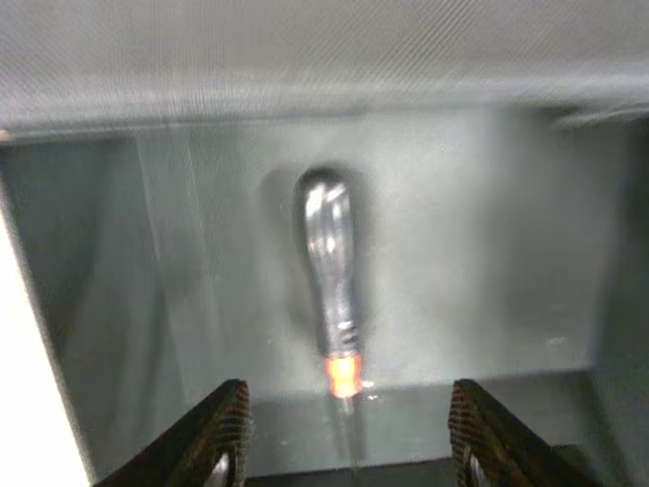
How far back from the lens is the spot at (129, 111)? Approximately 8.6 centimetres
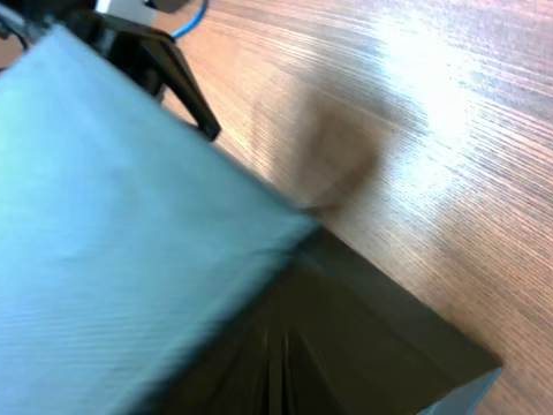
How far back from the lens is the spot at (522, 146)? Approximately 23.0 centimetres
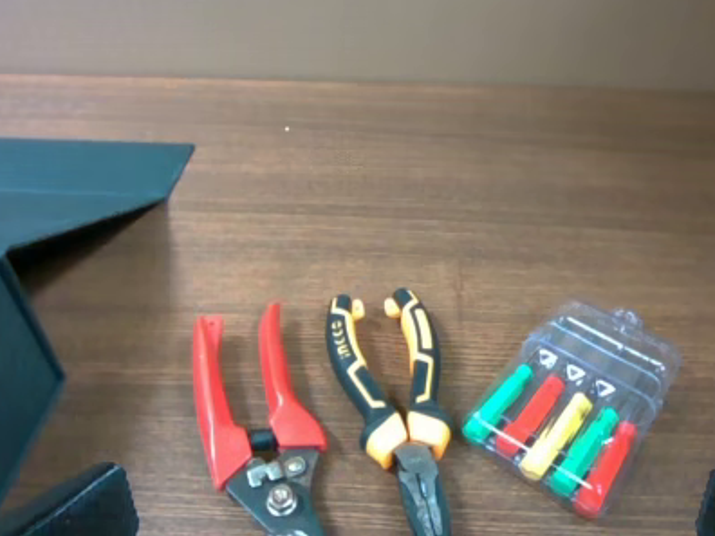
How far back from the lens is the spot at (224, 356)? Approximately 31.9 centimetres
